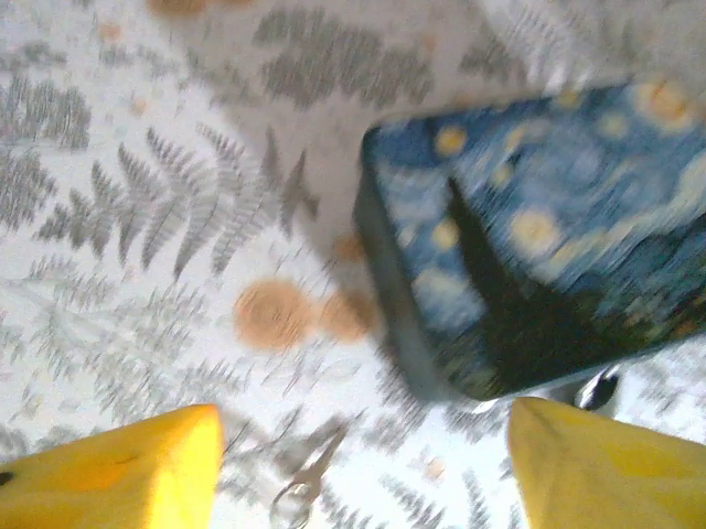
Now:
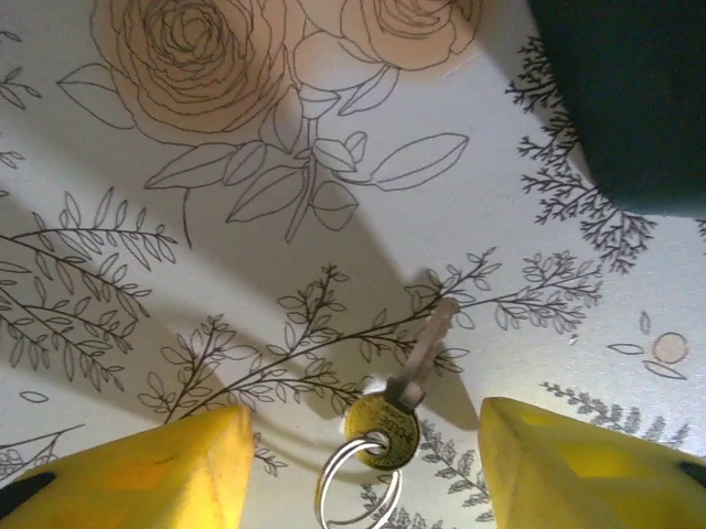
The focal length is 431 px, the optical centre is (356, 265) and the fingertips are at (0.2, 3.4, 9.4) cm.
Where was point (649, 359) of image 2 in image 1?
[423, 475]
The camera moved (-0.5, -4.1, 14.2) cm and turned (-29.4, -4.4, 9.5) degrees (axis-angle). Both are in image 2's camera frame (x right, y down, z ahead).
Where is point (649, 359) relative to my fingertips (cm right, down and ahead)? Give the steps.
Match in image 1: (423, 475)
Lens distortion: small
With the camera's turn undone = (423, 475) rotated by (29.4, 4.4, -9.5) degrees = (463, 226)
Parallax in x = 463 - 649 = -186 px
Pixels from centre = 463 - 356 = 107 px
Depth = (focal length × move right - pixels from centre × move ahead) / parallax = (431 × (-0.5) - 107 × 14.2) / (-186) = (-215.5 - 1519.4) / (-186) = -1734.9 / (-186) = 9.3 cm
Right of the camera = (x - centre x) × depth / focal length = (649 - 356) × 9.3 / 431 = 6.3 cm
Down from the camera = (y - centre y) × depth / focal length = (359 - 265) × 9.3 / 431 = 2.0 cm
Offset = (right, down, depth) - fingertips = (6.3, 2.0, 9.3) - (0.2, 3.4, 9.4) = (6.1, -1.4, -0.1) cm
Between the fingers? no
